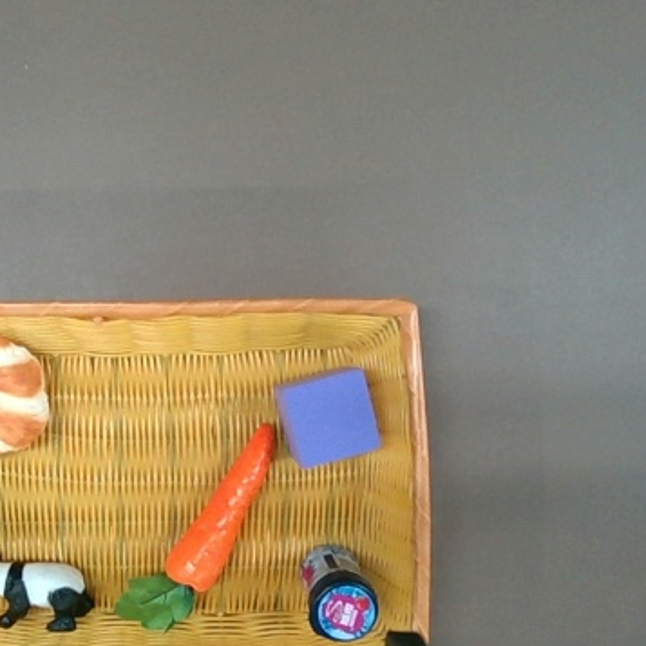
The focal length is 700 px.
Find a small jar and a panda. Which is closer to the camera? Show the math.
Small jar: at (342, 598), depth ≈ 49.3 cm
Panda: at (31, 585), depth ≈ 54.4 cm
Compare the depths: 49.3 < 54.4
Answer: small jar
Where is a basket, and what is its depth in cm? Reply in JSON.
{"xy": [161, 389], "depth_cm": 56.7}
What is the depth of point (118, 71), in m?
0.549
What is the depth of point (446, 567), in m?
0.586
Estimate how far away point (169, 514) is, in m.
0.575
